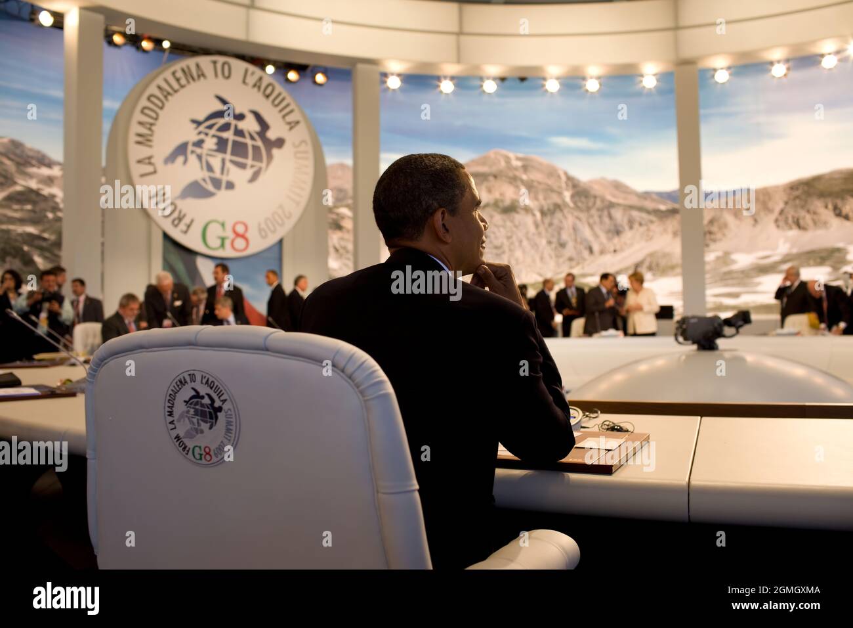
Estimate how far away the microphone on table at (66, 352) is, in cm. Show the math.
Edges: (11, 308), (62, 396)
Actual span ≈ 33.0 cm
Span in pixels = √((62 - 11)² + (396 - 308)²) = 102 px
Focal length ≈ 710 px
Distance = focal length × actual span / span in pixels = 710 × 33.0 / 102 = 229.7 cm
